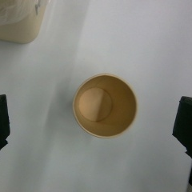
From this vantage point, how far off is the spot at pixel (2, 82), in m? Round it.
0.25 meters
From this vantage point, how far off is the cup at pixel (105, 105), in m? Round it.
0.28 meters
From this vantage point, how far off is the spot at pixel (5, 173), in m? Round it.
0.25 meters
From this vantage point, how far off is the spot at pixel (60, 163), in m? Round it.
0.27 meters
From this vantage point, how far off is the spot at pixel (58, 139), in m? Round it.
0.27 meters
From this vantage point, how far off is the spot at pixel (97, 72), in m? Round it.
0.28 meters
